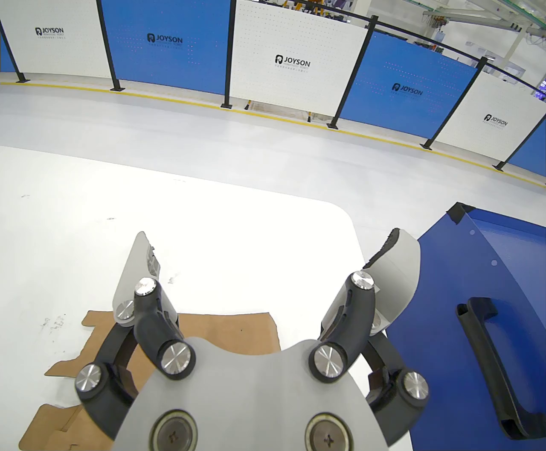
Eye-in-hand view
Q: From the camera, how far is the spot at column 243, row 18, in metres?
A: 2.039 metres
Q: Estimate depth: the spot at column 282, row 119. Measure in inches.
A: 104.8 inches
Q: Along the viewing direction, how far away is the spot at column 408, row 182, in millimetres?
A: 2021 millimetres
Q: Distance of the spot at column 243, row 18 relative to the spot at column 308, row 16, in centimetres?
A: 68.3 centimetres
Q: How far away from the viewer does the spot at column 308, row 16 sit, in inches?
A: 79.4 inches
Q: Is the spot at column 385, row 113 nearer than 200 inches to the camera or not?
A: yes
